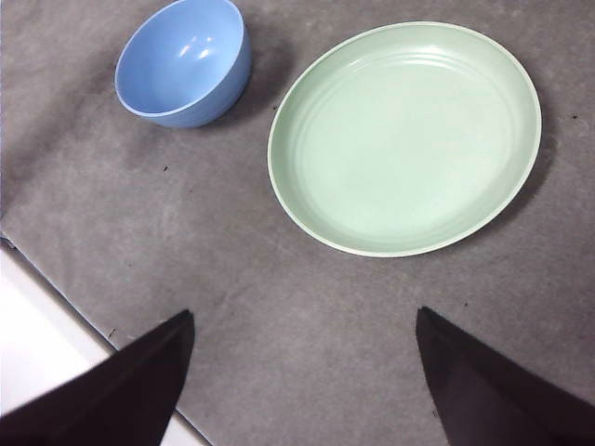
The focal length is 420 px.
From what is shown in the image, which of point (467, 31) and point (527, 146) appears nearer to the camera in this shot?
point (527, 146)

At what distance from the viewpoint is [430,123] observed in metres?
0.33

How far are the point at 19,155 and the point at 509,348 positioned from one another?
0.53 metres

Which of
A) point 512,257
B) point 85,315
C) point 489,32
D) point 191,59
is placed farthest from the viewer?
point 191,59

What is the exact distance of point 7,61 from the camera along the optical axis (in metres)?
0.57

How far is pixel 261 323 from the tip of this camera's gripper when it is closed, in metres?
0.20

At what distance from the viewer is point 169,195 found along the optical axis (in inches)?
15.53

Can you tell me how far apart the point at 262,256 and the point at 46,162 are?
298mm

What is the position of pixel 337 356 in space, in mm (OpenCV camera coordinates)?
(23, 94, 293)

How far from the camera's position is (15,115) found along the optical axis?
0.52 m

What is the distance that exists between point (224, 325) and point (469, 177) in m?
0.22

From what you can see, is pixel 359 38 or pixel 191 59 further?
pixel 191 59

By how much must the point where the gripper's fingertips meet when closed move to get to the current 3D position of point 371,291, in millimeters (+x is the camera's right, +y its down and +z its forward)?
(47, 21, 179)

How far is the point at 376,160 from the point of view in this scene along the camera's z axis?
13.21 inches

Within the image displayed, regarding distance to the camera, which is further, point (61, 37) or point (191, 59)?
point (61, 37)

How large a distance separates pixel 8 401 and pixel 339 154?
360 millimetres

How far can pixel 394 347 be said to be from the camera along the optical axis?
0.929ft

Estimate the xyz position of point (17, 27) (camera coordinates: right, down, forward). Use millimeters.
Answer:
(-412, -279, 597)

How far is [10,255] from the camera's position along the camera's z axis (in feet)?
1.42

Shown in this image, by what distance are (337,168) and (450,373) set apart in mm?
256

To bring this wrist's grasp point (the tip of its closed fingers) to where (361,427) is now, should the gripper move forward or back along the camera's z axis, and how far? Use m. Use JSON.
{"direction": "forward", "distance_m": 0.149}

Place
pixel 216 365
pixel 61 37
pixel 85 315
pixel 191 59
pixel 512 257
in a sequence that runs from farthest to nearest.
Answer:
pixel 61 37, pixel 191 59, pixel 85 315, pixel 216 365, pixel 512 257

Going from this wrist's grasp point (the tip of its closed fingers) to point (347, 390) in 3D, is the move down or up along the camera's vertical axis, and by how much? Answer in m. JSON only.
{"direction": "down", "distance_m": 0.084}

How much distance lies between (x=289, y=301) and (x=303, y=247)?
0.143ft

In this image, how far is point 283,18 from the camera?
1.412ft

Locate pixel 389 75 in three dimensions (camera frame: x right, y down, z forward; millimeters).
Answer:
(71, -124, 356)

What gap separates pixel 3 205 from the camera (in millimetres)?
466
